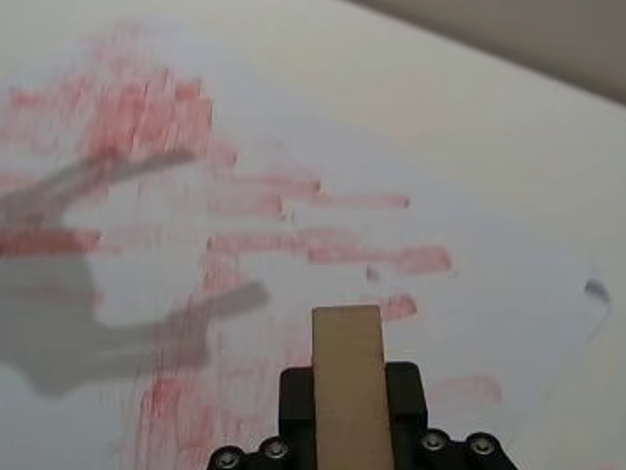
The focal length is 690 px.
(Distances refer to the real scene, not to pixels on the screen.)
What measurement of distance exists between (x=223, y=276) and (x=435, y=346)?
0.270 ft

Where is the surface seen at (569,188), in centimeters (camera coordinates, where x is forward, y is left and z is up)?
(29.5, -11.1, 2.0)

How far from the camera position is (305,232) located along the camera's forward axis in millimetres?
274

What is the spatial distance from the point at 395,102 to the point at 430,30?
91 millimetres

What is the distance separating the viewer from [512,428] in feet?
0.744

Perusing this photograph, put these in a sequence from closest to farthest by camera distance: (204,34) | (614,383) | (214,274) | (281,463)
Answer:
1. (281,463)
2. (614,383)
3. (214,274)
4. (204,34)

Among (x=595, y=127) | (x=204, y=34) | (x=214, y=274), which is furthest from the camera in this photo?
(x=204, y=34)

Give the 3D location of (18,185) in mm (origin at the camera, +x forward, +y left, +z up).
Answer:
(289, 122, 21)

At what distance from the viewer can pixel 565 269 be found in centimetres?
26.7

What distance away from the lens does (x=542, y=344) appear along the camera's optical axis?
0.246 m

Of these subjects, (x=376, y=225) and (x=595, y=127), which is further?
(x=595, y=127)

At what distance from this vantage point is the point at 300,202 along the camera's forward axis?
284 mm

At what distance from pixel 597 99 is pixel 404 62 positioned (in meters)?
0.100

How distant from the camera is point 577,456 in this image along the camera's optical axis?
0.221 metres

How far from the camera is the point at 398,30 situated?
0.374m

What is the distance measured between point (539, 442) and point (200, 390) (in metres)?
0.113

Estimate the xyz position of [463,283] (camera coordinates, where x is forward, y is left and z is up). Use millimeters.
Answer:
(261, -57, -18)

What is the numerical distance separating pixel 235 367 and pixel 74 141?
0.134m

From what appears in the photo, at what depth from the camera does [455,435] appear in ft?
0.738

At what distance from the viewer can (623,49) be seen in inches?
13.35

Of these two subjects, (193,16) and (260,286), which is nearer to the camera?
(260,286)

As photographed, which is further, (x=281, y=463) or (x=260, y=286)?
(x=260, y=286)

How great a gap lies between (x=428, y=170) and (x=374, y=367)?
0.151 metres
